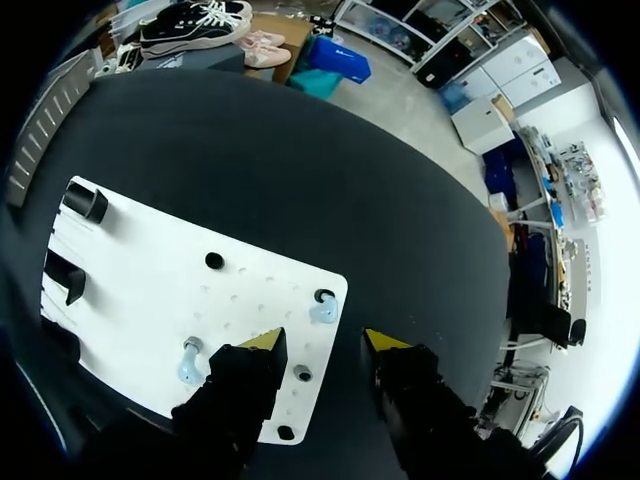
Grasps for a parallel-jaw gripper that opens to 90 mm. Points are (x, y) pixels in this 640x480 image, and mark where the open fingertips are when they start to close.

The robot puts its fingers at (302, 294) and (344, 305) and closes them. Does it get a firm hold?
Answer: Yes

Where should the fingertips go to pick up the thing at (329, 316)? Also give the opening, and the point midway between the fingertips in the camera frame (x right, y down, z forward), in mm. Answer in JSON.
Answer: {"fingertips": [[299, 299], [344, 312]], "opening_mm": 37, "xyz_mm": [-1, 40, 150]}

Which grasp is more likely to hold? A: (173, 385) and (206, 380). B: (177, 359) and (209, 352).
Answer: B

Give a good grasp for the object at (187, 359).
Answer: [[171, 357], [216, 352]]

